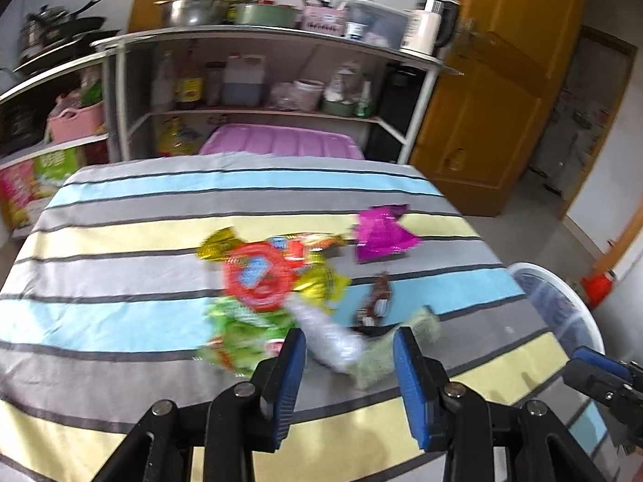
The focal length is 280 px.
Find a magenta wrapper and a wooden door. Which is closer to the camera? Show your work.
Magenta wrapper: at (382, 233), depth ≈ 27.2 cm
Wooden door: at (504, 83), depth ≈ 96.2 cm
Comparison: 27.2 < 96.2
Closer to the camera: magenta wrapper
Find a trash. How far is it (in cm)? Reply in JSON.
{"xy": [278, 300], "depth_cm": 18.5}
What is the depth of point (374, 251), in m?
0.271
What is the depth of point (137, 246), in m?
0.213
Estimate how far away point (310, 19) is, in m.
0.693
